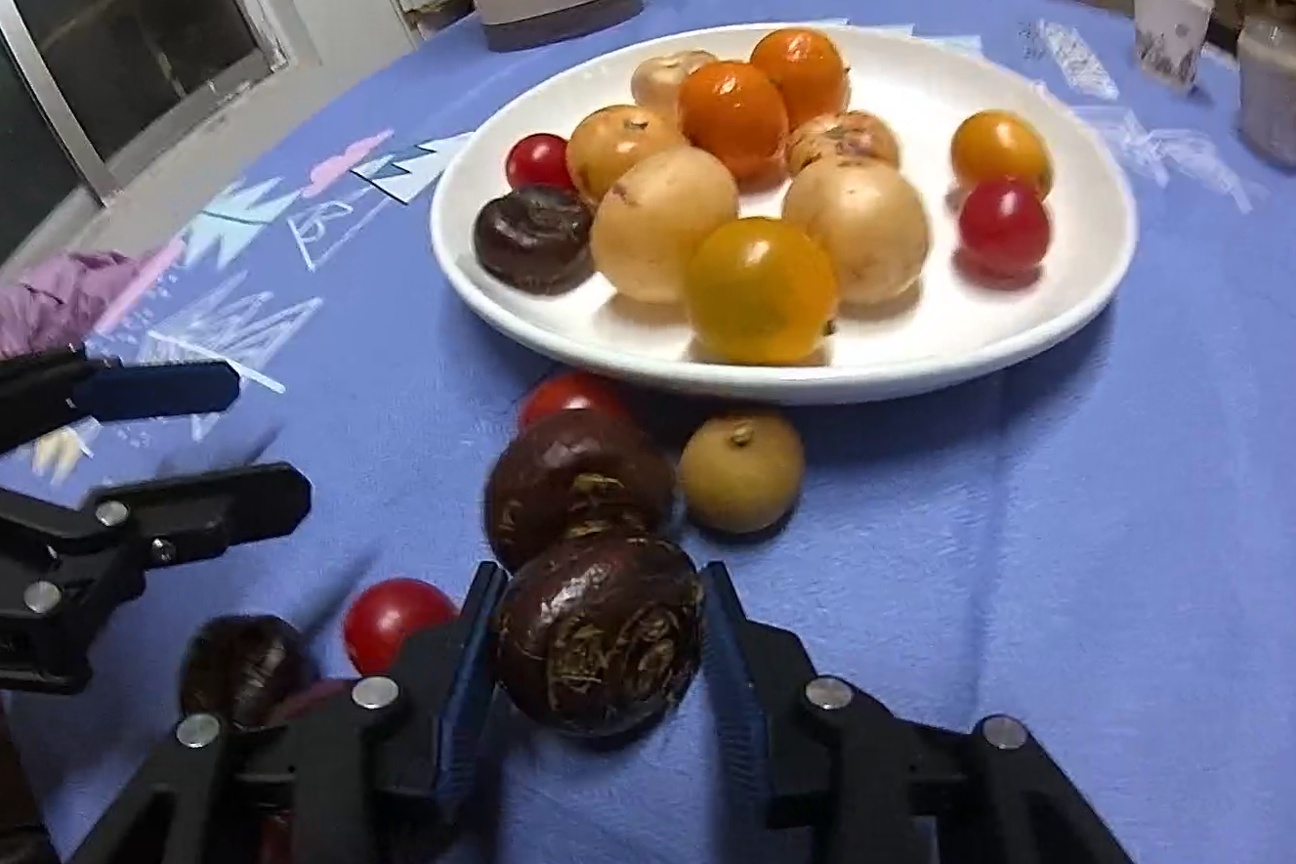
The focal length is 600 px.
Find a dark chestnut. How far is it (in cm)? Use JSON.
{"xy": [575, 485], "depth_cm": 11.6}
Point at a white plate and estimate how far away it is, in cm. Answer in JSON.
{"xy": [1032, 311], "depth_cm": 13.6}
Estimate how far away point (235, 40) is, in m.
1.028
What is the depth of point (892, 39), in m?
0.225
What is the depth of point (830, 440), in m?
0.144
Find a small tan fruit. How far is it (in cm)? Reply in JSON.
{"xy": [741, 470], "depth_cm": 12.0}
